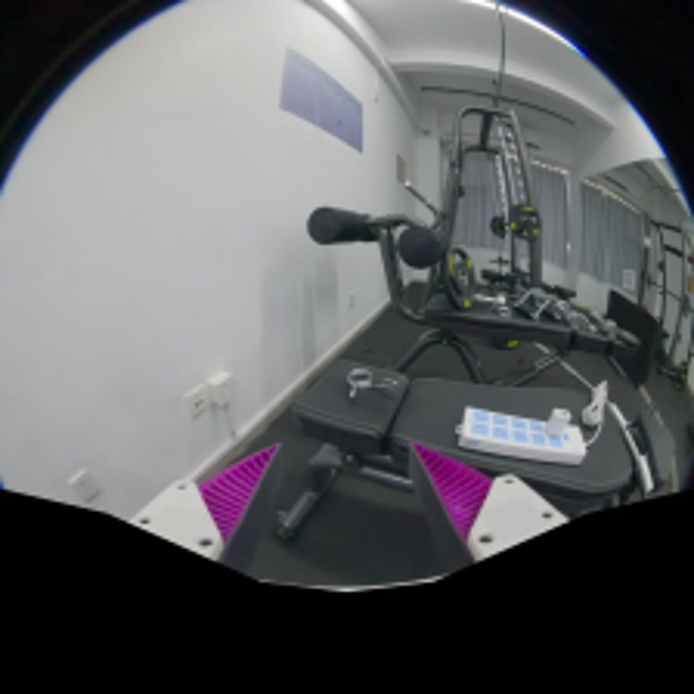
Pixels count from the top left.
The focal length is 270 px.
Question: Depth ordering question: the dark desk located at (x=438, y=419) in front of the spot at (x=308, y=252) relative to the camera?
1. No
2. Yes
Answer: 2

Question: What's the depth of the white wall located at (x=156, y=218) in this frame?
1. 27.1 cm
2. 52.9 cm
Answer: 2

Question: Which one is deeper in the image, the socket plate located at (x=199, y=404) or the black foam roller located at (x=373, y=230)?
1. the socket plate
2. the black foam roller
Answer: 2

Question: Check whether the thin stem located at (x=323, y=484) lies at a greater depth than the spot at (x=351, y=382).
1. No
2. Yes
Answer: 2

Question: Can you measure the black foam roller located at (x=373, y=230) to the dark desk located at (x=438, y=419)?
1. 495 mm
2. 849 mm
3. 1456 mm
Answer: 2

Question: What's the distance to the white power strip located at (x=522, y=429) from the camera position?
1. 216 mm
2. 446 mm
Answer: 2

